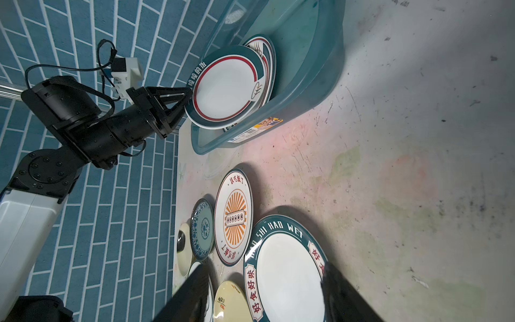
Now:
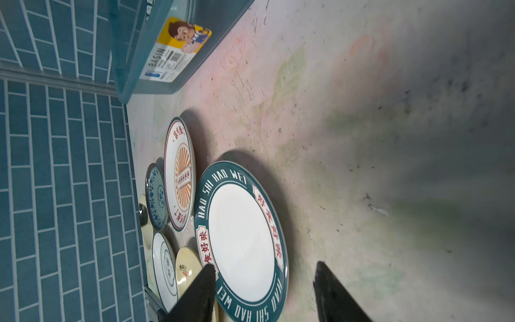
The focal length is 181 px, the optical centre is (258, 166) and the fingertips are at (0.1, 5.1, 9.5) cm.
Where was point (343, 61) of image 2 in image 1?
[390, 167]
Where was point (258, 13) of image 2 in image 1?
[321, 114]
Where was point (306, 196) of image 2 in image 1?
[357, 259]
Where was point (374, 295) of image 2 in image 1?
out of view
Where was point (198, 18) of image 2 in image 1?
[278, 115]
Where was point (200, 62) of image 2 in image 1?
[265, 133]
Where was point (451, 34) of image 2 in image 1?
[470, 172]
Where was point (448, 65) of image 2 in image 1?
[470, 191]
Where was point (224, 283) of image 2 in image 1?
[267, 321]
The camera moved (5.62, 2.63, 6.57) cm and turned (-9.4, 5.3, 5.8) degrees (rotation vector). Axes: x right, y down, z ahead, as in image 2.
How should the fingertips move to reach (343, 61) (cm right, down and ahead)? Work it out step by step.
Same point in image 1: (390, 167)
Lens distortion: small, but non-square pixels can throw off triangulation
Estimated depth ≈ 13.1 cm
Right of the camera ≈ 6.1 cm
Down from the camera ≈ -7.1 cm
Offset = (right, down, depth) - fingertips = (6.1, -7.1, 13.1) - (0.1, 5.1, 9.5) = (6.0, -12.2, 3.6) cm
Between the fingers? no
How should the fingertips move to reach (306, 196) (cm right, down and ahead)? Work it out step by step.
Same point in image 1: (357, 259)
Lens distortion: small
Without the rotation = (357, 259) rotated by (9.4, -5.3, -5.8) degrees = (338, 213)
Shift in x = 338 - 306 = 32 px
Pixels from centre = 338 - 258 = 80 px
Depth = (focal length * move right - pixels from centre * move ahead) / shift = (181 * 5.62 - 80 * 6.57) / 32 = (1017.22 - 525.6) / 32 = 491.62 / 32 = 15.4 cm
Right of the camera ≈ 4.1 cm
Down from the camera ≈ 2.4 cm
Offset = (right, down, depth) - fingertips = (4.1, 2.4, 15.4) - (0.1, 5.1, 9.5) = (4.0, -2.7, 5.9) cm
Between the fingers? no
